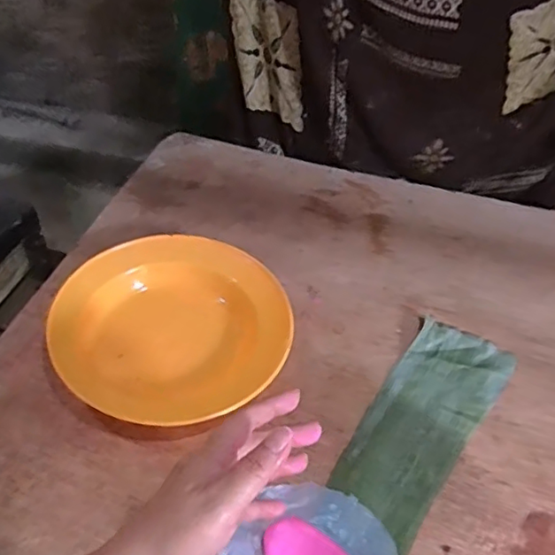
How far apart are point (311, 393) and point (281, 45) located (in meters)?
0.41

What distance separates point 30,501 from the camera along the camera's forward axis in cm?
42.1

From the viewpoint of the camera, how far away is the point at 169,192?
70.4cm

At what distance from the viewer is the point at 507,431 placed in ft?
1.69

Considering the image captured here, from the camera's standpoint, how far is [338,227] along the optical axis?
690 millimetres

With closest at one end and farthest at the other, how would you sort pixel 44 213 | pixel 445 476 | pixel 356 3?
pixel 445 476, pixel 356 3, pixel 44 213

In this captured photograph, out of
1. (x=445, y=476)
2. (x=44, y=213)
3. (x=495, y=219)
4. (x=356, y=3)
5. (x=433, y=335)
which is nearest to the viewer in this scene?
(x=445, y=476)

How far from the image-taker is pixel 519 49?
2.113 ft

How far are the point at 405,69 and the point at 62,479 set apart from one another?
0.55 metres

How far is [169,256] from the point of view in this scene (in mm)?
569

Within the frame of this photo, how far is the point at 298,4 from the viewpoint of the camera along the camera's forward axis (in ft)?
2.16

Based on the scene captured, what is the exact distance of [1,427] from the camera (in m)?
0.46

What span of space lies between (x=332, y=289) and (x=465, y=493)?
0.23m

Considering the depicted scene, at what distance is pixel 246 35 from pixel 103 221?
267mm

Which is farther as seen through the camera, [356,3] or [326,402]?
[356,3]

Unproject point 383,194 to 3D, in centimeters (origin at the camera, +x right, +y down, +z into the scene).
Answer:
(11.8, -9.5, 73.9)

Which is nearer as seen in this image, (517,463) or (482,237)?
(517,463)

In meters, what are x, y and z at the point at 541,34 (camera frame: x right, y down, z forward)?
(0.239, -0.225, 0.630)

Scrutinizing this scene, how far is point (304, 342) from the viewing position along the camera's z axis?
0.56 metres

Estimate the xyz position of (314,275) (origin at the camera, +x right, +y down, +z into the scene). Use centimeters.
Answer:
(3.4, 0.1, 63.1)

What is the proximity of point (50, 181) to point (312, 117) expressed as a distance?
0.43m

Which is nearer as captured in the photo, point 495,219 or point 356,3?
point 356,3

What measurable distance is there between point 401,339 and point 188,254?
220 millimetres
